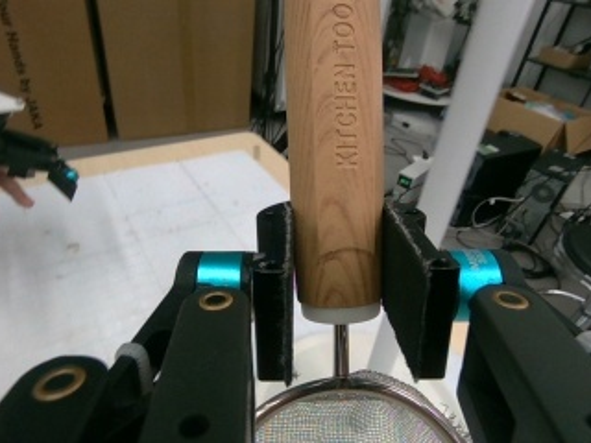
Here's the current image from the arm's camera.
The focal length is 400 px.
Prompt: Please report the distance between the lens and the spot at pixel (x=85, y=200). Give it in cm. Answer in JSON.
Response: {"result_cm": 61}

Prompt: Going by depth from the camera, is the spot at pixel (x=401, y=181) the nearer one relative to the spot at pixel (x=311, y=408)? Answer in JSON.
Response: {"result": false}

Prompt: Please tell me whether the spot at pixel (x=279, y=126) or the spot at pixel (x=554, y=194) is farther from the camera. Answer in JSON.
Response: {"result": "spot at pixel (x=279, y=126)"}

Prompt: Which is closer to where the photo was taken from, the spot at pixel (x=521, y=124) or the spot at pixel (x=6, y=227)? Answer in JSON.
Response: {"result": "spot at pixel (x=6, y=227)"}

